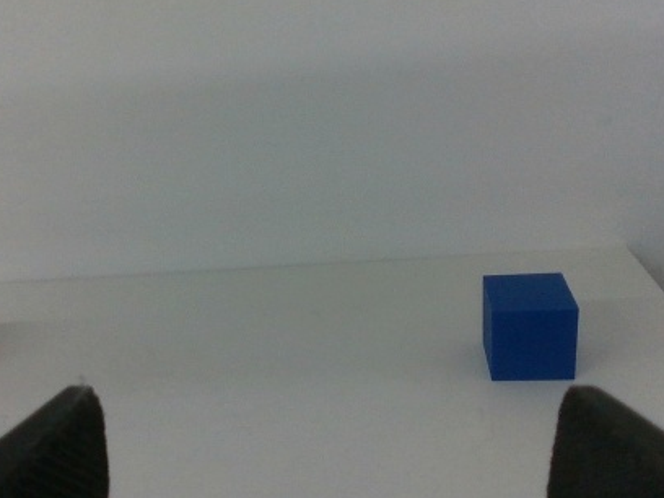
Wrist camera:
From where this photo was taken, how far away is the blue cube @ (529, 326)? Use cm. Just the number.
45.4
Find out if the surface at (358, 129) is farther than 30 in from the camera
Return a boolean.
false
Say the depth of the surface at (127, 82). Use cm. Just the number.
60.9
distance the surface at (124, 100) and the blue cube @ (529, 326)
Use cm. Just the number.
37.8
